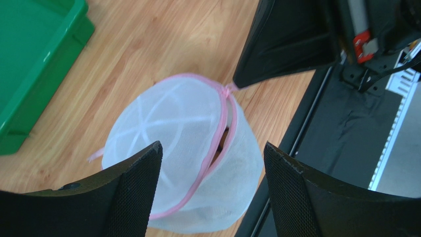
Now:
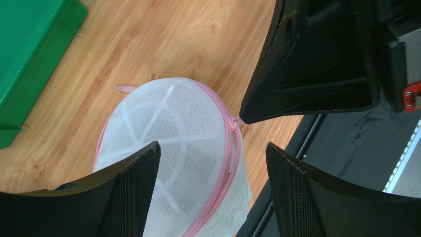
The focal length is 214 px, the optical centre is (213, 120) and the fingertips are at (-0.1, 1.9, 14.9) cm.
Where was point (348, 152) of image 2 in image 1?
[335, 148]
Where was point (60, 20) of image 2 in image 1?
[71, 35]
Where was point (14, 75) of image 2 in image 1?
[27, 87]
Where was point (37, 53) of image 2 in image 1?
[51, 64]
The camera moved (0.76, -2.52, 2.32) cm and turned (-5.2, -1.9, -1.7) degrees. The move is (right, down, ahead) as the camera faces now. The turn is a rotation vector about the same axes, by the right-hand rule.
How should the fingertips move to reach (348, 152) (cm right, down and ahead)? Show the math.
Same point in image 1: (335, 148)
Lens distortion: small
Without the rotation = (335, 148) rotated by (5.2, 1.9, 1.7) degrees = (343, 133)
Parallax in y = 133 - 152 = -19 px
Pixels from centre = 133 - 120 = 13 px
Depth = (focal length * move down - pixels from centre * move ahead) / parallax = (214 * (-2.52) - 13 * 2.32) / (-19) = (-539.28 - 30.16) / (-19) = -569.44 / (-19) = 30.0 cm
Right of the camera ~ 19.2 cm
Down from the camera ~ 4.5 cm
Offset = (right, down, depth) - fingertips = (19.2, 4.5, 30.0) - (-0.1, 1.9, 14.9) = (19.3, 2.6, 15.1) cm
If I closed now, would that point be between the fingertips? no
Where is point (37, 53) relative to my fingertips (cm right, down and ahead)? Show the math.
Same point in image 1: (51, 64)
Lens distortion: small
Without the rotation = (51, 64) rotated by (5.2, 1.9, 1.7) degrees = (59, 40)
Parallax in x = 59 - 37 = 22 px
Pixels from centre = 59 - 213 = -154 px
Depth = (focal length * move right - pixels from centre * move ahead) / parallax = (214 * 0.76 - (-154) * 2.32) / 22 = (162.64 - (-357.28)) / 22 = 519.92 / 22 = 23.6 cm
Right of the camera ~ -19.6 cm
Down from the camera ~ -7.5 cm
Offset = (right, down, depth) - fingertips = (-19.6, -7.5, 23.6) - (-0.1, 1.9, 14.9) = (-19.5, -9.4, 8.7) cm
If I closed now, would that point be between the fingertips? no
